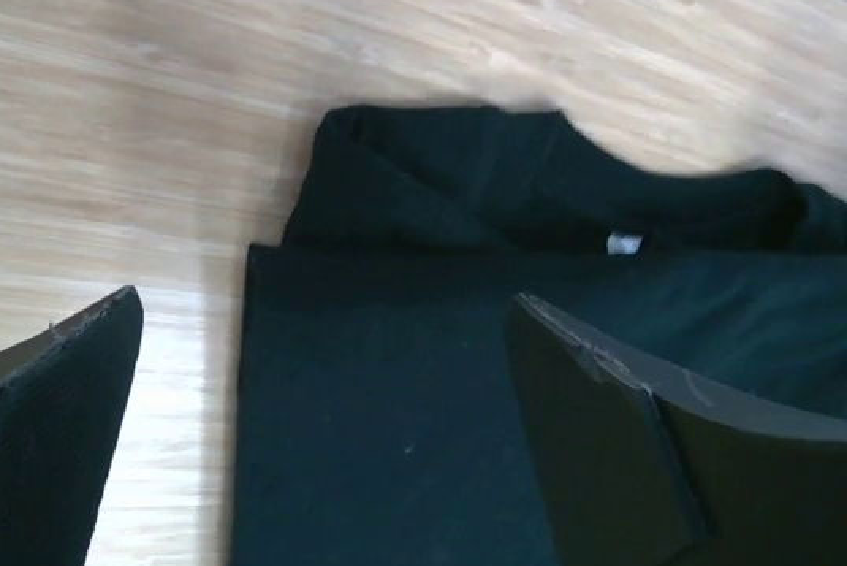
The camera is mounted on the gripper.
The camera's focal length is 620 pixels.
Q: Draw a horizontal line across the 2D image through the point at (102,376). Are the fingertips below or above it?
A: Above.
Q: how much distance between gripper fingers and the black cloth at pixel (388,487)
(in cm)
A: Approximately 10.8 cm.
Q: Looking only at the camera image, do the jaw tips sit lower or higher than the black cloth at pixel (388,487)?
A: Higher.
